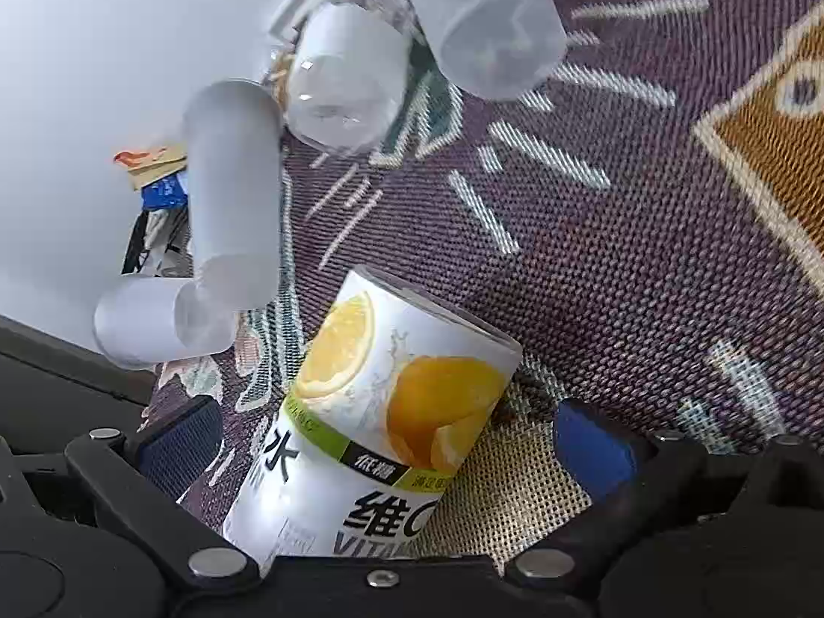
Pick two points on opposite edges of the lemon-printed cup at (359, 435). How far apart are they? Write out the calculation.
Real span ~ 5.5 cm
Opposite edges: (286, 396), (448, 483)
Span in the image = sqrt((448 - 286)**2 + (483 - 396)**2) = 184 px
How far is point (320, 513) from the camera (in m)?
0.15
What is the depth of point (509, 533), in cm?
15.7
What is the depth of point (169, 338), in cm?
38.0
